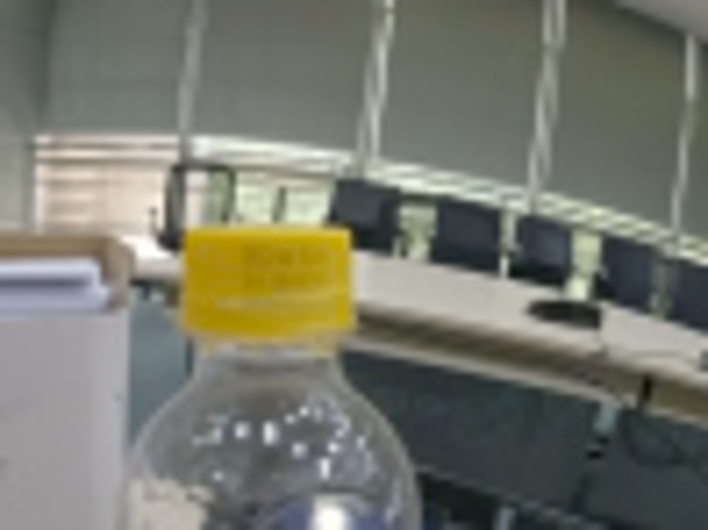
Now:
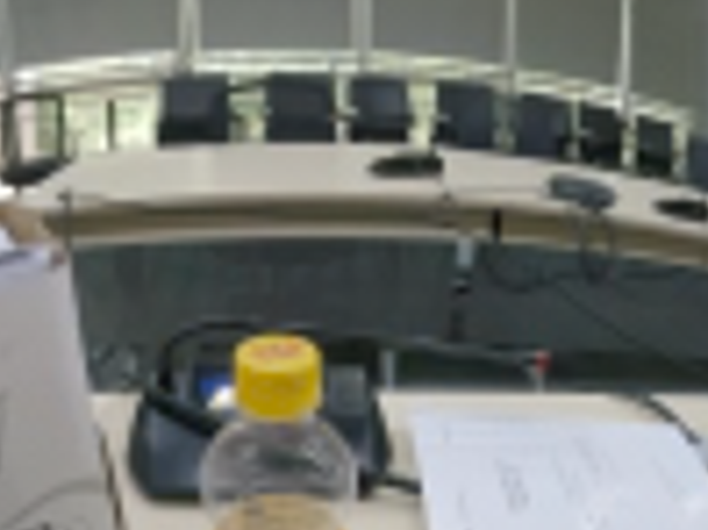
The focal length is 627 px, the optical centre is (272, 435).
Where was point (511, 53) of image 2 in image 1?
[677, 215]
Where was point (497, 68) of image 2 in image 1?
[663, 230]
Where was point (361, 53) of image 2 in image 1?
[533, 192]
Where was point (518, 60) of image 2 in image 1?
[682, 224]
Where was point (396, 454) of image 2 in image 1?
out of view
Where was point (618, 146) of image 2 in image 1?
out of view
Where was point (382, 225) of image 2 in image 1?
[530, 370]
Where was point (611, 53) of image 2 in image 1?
out of view
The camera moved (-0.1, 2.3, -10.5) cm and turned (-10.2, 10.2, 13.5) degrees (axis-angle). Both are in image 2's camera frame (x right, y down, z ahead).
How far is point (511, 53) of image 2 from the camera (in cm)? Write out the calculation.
In image 1: (677, 215)
Lens distortion: too large to triangulate
Depth by eye ≈ 450.0 cm
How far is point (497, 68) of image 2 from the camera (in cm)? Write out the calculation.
In image 1: (663, 230)
Lens distortion: too large to triangulate
Depth by eye ≈ 456.8 cm
